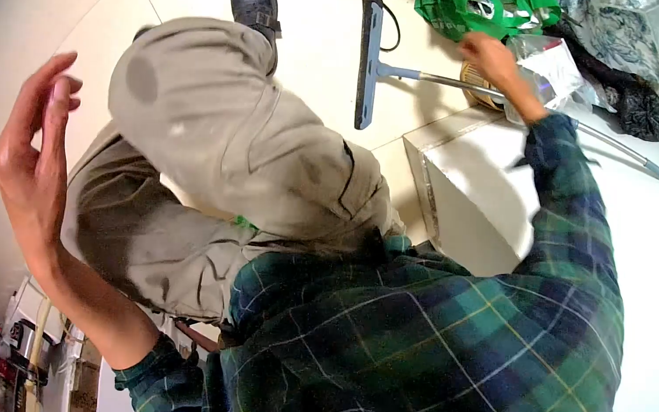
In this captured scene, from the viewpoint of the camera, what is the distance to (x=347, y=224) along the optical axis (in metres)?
0.318

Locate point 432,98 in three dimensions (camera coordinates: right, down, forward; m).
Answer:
(0.308, -0.326, 0.728)

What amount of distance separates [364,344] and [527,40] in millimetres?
710

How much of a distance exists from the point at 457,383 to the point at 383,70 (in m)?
0.635

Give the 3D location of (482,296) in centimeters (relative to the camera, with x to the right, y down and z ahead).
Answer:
(12.6, 7.5, 18.8)

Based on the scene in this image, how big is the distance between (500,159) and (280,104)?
0.601m

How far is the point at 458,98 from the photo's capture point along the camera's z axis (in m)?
0.736

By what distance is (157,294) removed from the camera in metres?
0.261

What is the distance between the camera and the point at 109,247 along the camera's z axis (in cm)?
22.1

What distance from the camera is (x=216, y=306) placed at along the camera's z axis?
361mm

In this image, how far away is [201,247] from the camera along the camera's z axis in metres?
0.329

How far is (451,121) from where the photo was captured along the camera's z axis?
73.9 centimetres

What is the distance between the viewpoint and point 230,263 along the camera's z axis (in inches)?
14.16

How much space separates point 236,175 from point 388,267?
0.596ft

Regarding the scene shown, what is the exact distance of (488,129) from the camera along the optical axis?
66.7 centimetres

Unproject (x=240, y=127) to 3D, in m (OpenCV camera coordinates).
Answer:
(-0.066, -0.057, 0.186)
